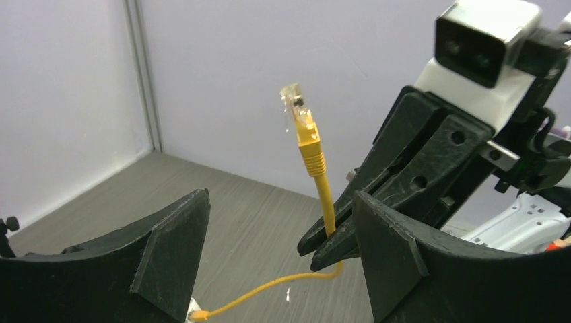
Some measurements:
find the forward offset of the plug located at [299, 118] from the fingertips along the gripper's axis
Approximately 0.3 inches.
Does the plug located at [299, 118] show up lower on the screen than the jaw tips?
No.
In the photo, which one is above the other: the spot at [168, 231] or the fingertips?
The fingertips.
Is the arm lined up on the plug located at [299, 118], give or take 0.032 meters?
No.
